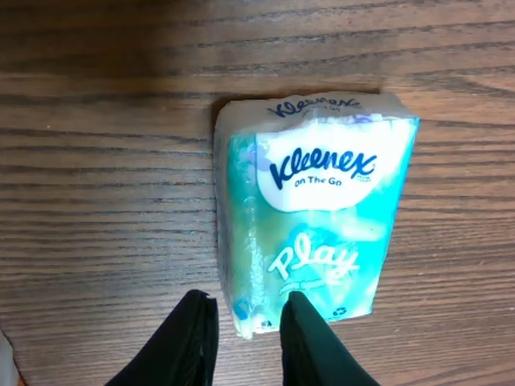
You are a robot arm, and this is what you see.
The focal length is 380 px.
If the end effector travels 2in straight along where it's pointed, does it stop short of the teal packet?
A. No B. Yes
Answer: A
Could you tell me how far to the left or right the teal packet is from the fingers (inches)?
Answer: 0.7in to the right.
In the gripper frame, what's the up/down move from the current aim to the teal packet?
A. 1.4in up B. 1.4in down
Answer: A
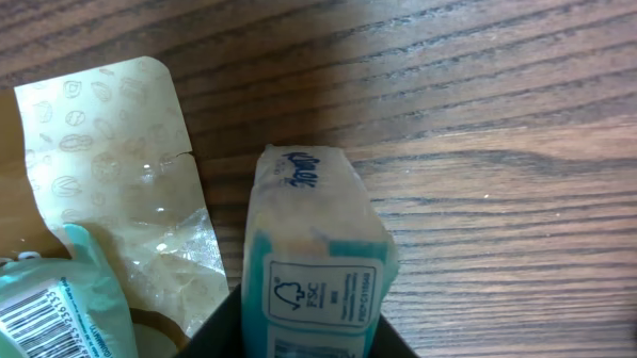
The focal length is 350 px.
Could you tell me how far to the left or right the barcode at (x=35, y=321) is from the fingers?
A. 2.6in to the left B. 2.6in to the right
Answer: A
